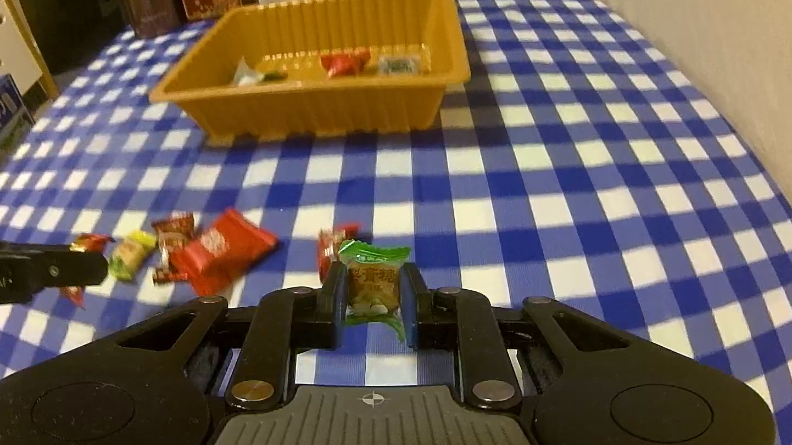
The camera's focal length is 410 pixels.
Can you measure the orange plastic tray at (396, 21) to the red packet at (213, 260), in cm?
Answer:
33.1 centimeters.
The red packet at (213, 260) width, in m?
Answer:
0.038 meters.
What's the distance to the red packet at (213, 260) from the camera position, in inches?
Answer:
9.4 inches.
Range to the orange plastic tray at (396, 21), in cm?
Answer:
44.3 centimeters.
